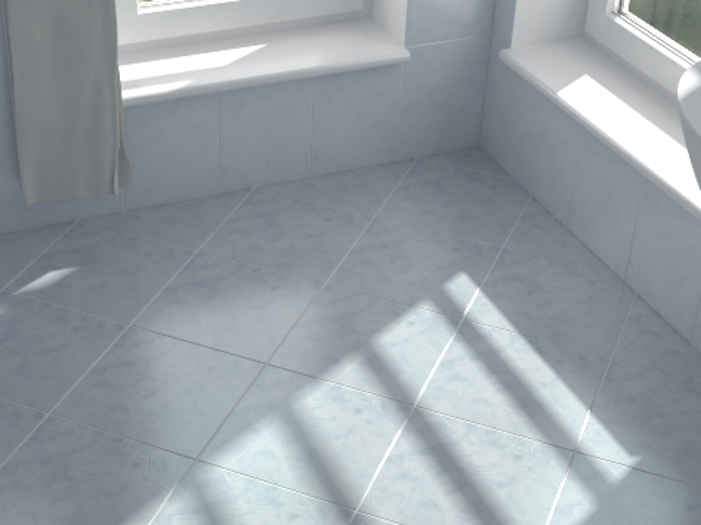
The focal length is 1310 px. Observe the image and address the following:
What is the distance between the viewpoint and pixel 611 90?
3.21 m

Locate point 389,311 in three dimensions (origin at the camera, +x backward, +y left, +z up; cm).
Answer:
(-298, -9, -11)

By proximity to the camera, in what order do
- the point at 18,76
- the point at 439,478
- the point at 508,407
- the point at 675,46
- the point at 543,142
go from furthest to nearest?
1. the point at 543,142
2. the point at 675,46
3. the point at 18,76
4. the point at 508,407
5. the point at 439,478

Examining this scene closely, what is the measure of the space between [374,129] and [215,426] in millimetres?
1144

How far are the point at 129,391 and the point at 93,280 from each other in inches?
16.7

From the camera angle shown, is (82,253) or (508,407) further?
(82,253)

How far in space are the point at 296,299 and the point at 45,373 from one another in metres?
0.60

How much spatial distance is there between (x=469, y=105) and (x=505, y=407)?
3.65 ft

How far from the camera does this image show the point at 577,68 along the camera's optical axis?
10.8 feet

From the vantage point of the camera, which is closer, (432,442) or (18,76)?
(432,442)

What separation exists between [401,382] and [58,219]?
3.33ft

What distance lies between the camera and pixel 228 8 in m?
3.32

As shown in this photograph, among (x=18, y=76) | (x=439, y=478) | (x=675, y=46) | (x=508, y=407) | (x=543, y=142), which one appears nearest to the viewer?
(x=439, y=478)

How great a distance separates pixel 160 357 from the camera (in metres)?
2.80

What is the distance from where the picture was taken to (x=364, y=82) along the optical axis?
338 cm

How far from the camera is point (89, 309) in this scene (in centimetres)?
293

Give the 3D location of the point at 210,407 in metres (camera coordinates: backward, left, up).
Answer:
(-2.67, 0.29, -0.30)

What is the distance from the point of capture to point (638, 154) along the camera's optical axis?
116 inches

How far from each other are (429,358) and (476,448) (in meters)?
0.30

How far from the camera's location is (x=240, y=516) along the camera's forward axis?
241 centimetres

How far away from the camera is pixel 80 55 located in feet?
9.62

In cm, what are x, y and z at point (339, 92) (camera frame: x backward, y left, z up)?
(-337, 3, 44)

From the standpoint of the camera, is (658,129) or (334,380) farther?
(658,129)
